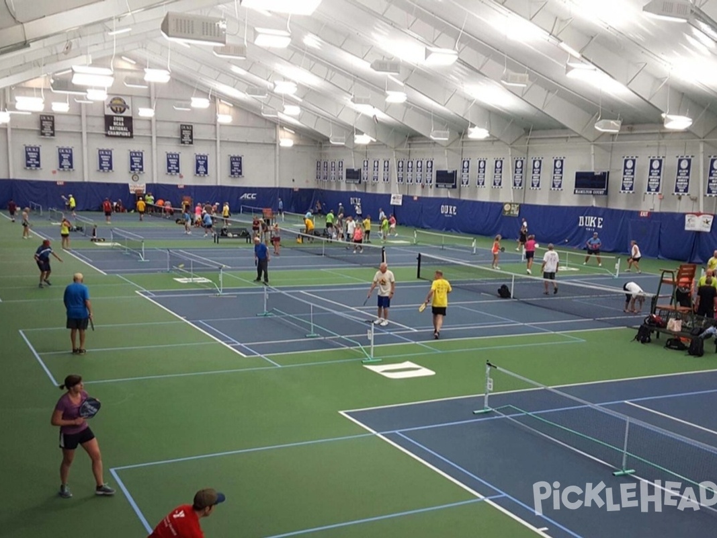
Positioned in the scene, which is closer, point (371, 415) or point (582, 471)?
point (582, 471)

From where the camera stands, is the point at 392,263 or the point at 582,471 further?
the point at 392,263

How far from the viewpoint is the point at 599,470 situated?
35.1 feet

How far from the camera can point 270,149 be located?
240 ft

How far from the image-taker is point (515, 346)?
18.9 meters

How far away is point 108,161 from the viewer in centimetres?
6575

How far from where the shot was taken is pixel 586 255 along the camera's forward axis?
3694 cm

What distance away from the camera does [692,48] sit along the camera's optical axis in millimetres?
27204

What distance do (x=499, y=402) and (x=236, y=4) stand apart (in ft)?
89.5

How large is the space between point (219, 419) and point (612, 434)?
674 centimetres

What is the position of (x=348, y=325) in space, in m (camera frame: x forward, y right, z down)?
(20.91, -0.29, 1.64)

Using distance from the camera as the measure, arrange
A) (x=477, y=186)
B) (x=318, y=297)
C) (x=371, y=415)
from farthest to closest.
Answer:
(x=477, y=186) > (x=318, y=297) > (x=371, y=415)

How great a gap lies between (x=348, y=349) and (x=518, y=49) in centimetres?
1972

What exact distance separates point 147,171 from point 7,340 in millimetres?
51842

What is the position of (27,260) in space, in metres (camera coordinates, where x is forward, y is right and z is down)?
(32.49, -14.71, -0.37)

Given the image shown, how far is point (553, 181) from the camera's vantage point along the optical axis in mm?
47828

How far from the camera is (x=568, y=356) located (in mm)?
18027

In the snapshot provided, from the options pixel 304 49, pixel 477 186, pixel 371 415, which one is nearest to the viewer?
pixel 371 415

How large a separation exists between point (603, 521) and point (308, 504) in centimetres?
375

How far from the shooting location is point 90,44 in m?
42.4

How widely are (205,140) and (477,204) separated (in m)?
29.1

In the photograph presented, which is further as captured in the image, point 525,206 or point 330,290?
point 525,206

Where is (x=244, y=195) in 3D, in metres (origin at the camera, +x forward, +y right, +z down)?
(72.00, -11.25, -7.29)
